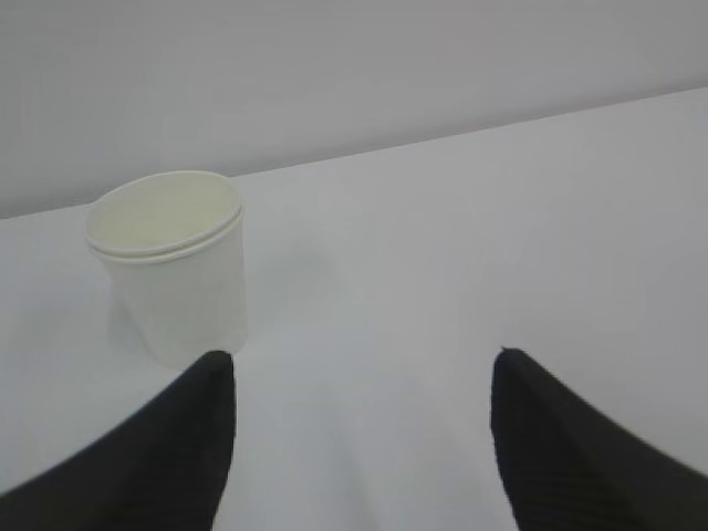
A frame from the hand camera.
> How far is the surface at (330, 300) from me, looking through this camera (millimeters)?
Approx. 322 mm.
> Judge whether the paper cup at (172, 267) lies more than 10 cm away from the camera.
Yes.
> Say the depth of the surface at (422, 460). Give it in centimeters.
Approx. 23.3 cm.
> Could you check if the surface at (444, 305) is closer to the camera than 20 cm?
No.
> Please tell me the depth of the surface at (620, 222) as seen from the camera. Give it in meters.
Approx. 0.373 m.
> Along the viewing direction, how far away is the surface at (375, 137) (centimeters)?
Approx. 50.2 cm.
